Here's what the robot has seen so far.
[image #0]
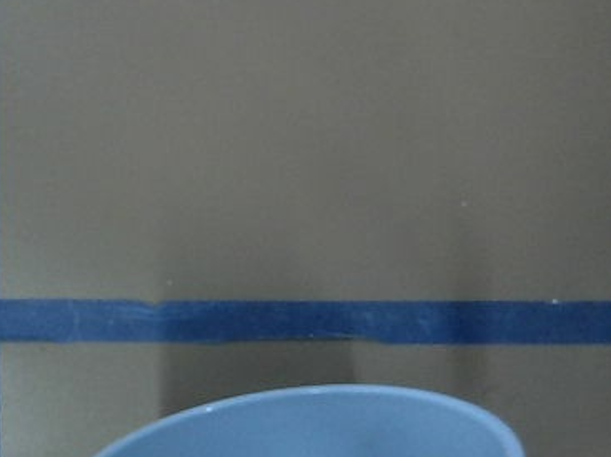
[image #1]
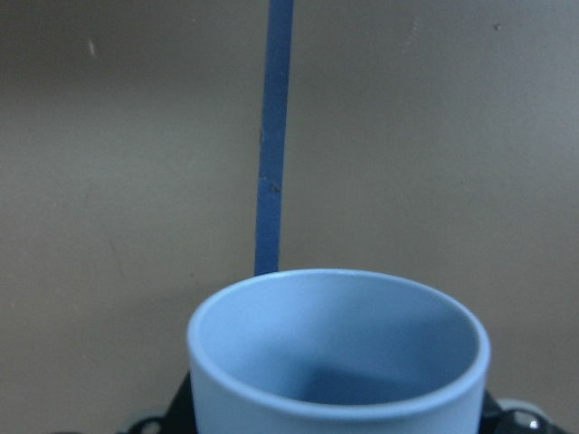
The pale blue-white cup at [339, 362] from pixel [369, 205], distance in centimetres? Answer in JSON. {"estimate_cm": 6.5}
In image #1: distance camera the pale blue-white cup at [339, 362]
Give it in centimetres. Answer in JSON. {"estimate_cm": 15.3}
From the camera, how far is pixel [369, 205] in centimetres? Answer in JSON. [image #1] {"estimate_cm": 17.9}
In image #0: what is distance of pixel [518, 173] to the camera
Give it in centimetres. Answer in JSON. {"estimate_cm": 17.9}
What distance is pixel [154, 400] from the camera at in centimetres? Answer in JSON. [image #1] {"estimate_cm": 17.7}
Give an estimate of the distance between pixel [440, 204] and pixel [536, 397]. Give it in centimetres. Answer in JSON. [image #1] {"estimate_cm": 9.8}
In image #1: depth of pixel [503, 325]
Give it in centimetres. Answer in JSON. {"estimate_cm": 18.6}
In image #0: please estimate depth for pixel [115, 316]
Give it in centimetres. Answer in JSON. {"estimate_cm": 17.2}
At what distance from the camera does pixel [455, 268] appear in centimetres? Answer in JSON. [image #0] {"estimate_cm": 17.8}
